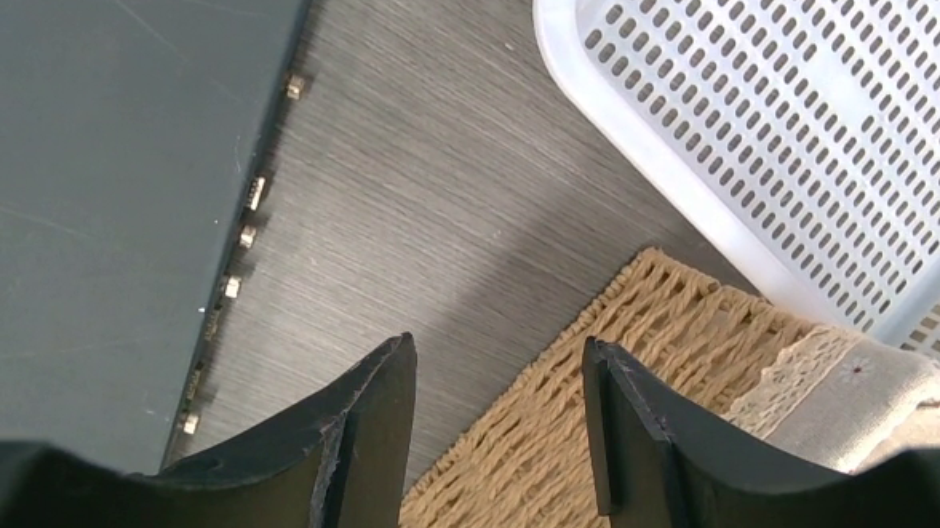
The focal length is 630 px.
Relative to the end effector, the white perforated basket at pixel x=801, y=60 falls on the right.
